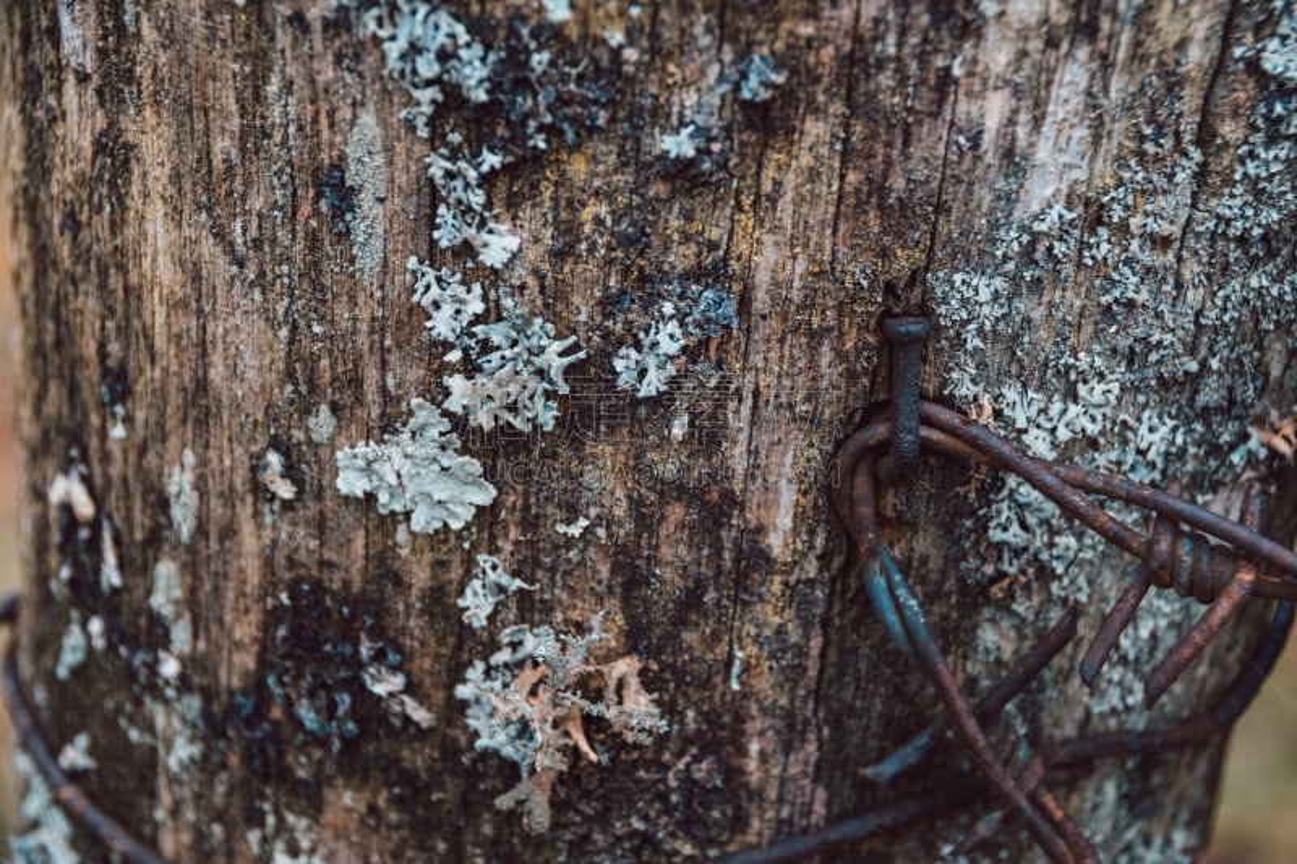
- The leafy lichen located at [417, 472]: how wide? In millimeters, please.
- 22 millimeters.
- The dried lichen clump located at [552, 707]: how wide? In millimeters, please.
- 27 millimeters.
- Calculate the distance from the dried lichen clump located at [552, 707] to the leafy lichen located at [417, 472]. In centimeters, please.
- 4.0 centimeters.
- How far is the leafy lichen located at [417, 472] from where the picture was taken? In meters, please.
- 0.229 meters.
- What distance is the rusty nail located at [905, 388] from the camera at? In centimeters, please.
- 22.0 centimeters.
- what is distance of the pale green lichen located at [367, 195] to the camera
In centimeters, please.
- 21.6 centimeters.
